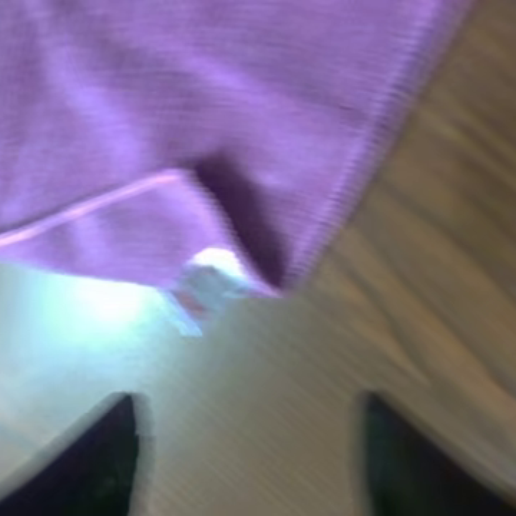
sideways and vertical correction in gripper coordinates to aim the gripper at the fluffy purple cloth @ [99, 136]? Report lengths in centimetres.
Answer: Left by 6.3 centimetres; up by 3.5 centimetres
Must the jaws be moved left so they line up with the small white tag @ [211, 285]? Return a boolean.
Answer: True
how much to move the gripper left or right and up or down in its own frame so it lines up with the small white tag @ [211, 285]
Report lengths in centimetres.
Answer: Left by 1.5 centimetres; down by 2.7 centimetres
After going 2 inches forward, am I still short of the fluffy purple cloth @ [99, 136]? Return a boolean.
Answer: True
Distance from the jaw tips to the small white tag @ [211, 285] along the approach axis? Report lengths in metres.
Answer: 0.111 metres
